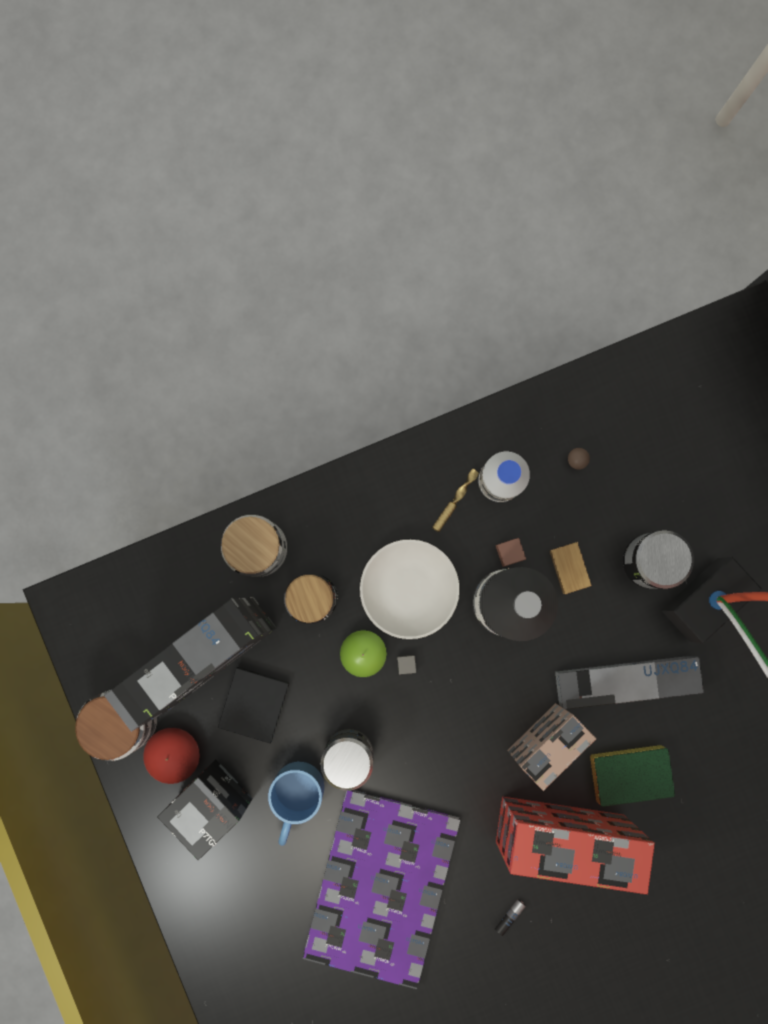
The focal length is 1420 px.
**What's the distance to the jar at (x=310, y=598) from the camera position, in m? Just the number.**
1.79

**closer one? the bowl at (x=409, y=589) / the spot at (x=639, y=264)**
bowl at (x=409, y=589)

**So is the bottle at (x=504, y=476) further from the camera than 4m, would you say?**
nope

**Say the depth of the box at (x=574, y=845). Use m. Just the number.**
1.69

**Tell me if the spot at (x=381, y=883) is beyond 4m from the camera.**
nope

